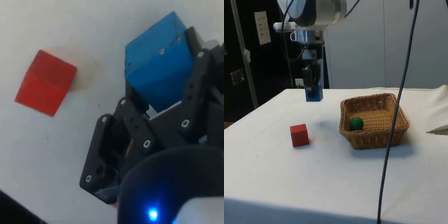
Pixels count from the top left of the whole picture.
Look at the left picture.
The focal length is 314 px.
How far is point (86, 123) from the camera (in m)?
0.45
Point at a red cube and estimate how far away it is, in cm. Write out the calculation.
Location: (45, 82)
Opposite edges: (34, 109), (58, 58)
Apparent size = sqrt((58 - 34)**2 + (109 - 58)**2) = 56 px
Actual size ~ 6.6 cm
Distance from the camera = focal length * actual size / apparent size = 314 * 6.6 / 56 = 37.0 cm
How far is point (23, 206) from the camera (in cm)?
63.0
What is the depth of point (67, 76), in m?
0.37
